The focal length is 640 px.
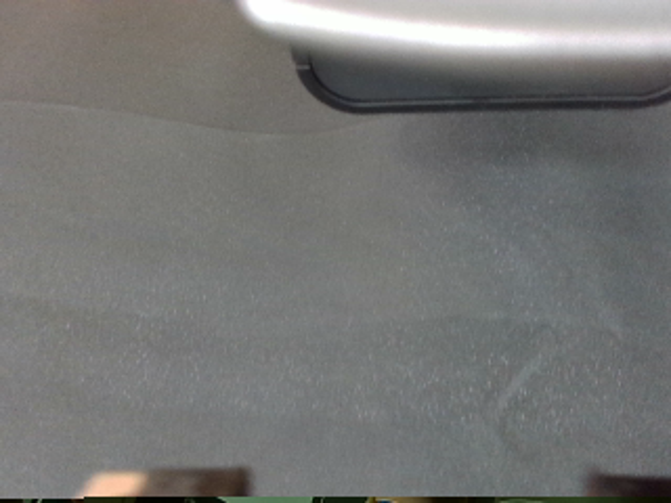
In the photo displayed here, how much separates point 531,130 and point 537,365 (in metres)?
0.131

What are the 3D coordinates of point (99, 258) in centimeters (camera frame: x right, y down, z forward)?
(-11.8, 0.4, 30.9)

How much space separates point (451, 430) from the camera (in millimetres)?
232

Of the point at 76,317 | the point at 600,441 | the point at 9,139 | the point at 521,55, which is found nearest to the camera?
the point at 521,55

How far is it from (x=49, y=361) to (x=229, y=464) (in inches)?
3.76

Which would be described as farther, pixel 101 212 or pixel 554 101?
pixel 101 212

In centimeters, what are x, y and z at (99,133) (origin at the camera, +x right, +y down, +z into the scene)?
(-13.9, -6.6, 36.4)

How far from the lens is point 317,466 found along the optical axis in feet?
0.771

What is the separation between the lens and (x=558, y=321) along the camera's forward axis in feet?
0.832

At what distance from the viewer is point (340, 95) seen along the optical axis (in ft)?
0.661

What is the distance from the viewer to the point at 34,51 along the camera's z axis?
16.53 inches

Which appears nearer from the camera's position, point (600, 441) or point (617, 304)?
point (600, 441)

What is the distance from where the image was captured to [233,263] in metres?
0.304

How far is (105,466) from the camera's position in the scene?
0.247m

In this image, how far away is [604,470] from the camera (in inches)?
8.60

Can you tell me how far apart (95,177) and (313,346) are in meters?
0.162

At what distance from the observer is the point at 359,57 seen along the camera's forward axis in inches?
7.57

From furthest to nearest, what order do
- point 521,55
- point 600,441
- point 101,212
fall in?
point 101,212 > point 600,441 > point 521,55

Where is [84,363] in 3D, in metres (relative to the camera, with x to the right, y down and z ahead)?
(-0.111, 0.048, 0.275)

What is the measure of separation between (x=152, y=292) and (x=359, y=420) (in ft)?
0.386

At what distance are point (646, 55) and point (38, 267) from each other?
27.0 centimetres

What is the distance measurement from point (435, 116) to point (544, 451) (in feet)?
0.605

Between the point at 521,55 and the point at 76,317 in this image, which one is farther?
the point at 76,317
